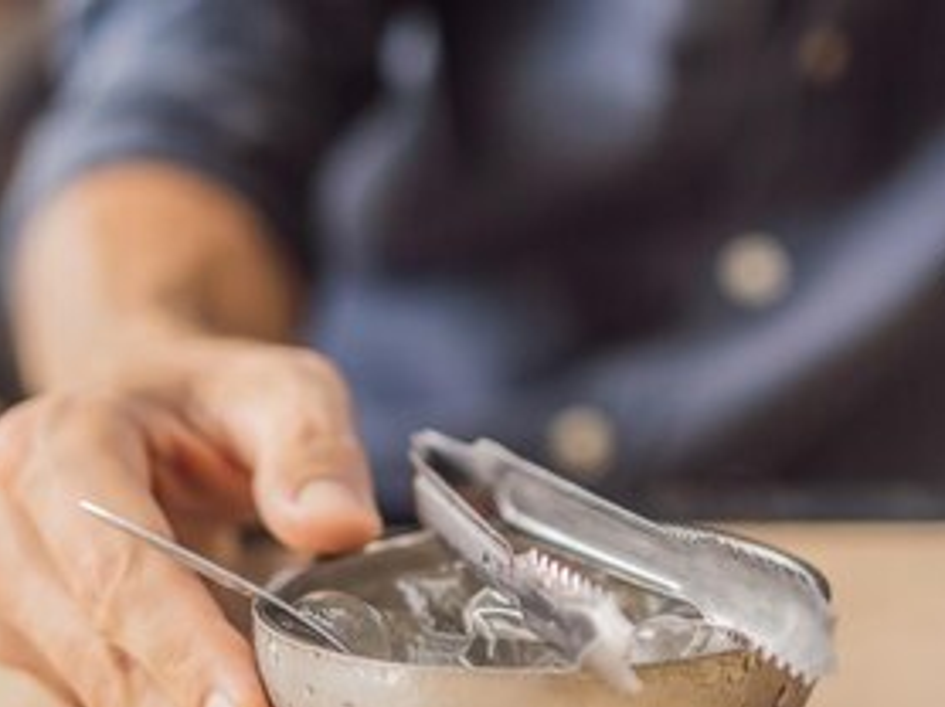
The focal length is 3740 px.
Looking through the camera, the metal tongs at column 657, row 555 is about 0.785 m away.
